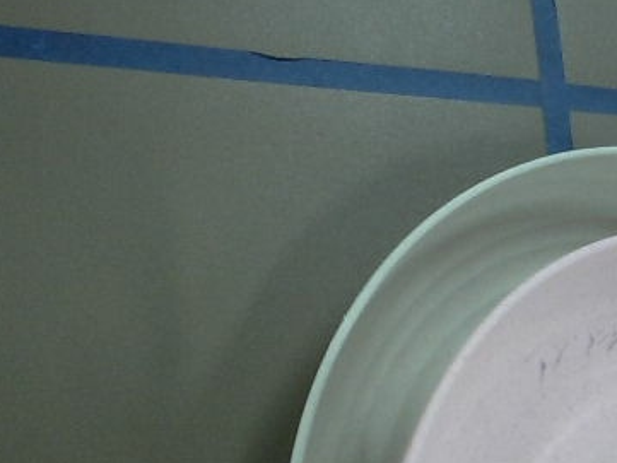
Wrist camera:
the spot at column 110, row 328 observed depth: 22 centimetres
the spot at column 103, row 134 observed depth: 23 centimetres
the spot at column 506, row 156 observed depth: 26 centimetres
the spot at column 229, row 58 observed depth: 25 centimetres
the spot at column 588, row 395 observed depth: 21 centimetres
